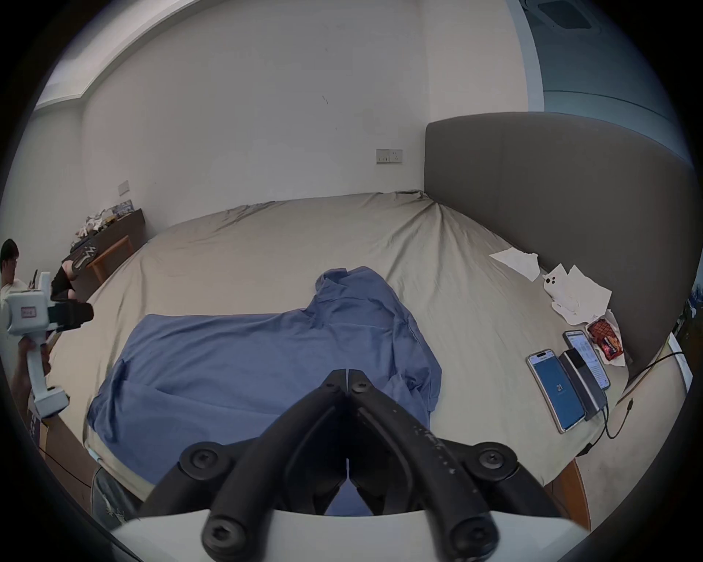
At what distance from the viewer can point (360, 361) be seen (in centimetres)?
29.0

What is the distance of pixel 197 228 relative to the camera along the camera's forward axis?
991 mm

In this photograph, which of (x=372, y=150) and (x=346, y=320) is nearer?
(x=346, y=320)

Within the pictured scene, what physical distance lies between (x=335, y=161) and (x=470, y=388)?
53.29 inches

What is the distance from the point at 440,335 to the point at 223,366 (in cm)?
37.5

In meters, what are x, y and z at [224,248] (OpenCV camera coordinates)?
(-0.488, -0.126, 0.697)

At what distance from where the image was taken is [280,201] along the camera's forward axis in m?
1.26

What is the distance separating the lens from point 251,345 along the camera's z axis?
32.9 cm

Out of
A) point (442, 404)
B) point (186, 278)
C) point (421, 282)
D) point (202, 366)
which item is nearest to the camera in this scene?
point (442, 404)

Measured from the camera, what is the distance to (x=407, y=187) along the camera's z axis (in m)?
1.33

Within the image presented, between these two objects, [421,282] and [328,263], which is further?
[328,263]

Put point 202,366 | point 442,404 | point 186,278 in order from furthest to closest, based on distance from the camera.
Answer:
point 186,278
point 202,366
point 442,404

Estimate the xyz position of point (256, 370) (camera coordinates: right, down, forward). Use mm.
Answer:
(-151, 140, 288)

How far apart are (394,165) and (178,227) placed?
62.41 inches

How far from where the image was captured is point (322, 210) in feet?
3.27

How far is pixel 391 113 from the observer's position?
1033 mm

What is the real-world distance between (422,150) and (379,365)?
1.43 m

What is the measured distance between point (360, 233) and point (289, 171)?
2.749 ft

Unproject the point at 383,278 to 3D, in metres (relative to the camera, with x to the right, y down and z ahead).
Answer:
(0.074, -0.006, 0.480)

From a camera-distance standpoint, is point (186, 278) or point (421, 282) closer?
point (421, 282)

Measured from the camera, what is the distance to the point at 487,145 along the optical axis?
0.60 metres

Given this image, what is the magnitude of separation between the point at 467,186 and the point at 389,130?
669 mm

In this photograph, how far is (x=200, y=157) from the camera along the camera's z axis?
1.00m
